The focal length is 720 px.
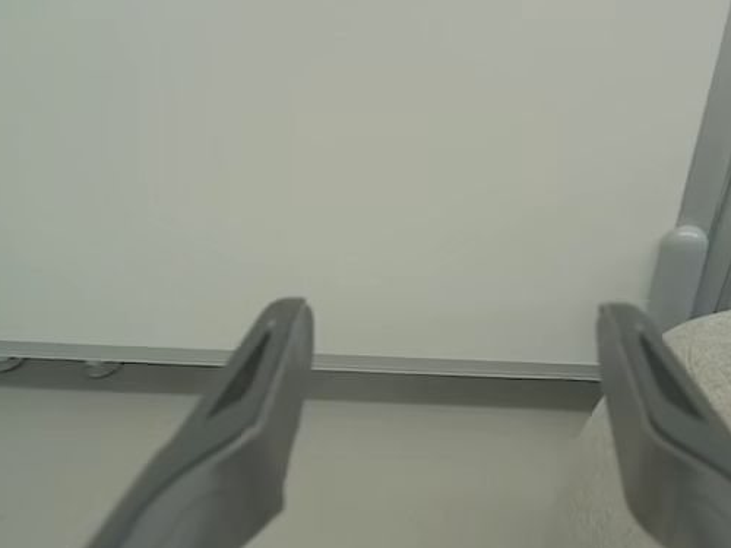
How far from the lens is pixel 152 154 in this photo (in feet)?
2.06

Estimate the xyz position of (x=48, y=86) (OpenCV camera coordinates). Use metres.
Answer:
(-0.251, -0.149, 0.609)

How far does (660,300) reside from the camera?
2.006 feet

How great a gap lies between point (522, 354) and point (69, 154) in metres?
0.43

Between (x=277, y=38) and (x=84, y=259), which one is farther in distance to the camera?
(x=84, y=259)

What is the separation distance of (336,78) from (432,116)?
7.9cm

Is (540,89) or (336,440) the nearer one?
(540,89)

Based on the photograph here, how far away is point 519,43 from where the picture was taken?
0.55m

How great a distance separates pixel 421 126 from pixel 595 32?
0.15 m

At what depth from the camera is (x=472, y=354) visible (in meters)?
0.68

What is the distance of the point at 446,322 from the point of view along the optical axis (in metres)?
0.67

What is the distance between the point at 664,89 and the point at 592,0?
3.50 inches

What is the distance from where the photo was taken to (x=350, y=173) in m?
0.61

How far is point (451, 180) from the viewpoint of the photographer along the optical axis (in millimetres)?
606

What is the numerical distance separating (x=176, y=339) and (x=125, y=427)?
12.5cm

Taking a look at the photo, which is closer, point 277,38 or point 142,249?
point 277,38

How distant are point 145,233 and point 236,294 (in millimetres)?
95

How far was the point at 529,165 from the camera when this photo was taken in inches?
23.24

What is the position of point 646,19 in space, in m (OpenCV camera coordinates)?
(0.208, -0.188, 0.529)

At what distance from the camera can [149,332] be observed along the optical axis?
2.354ft

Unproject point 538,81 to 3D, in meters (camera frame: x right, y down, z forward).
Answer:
(0.134, -0.149, 0.558)
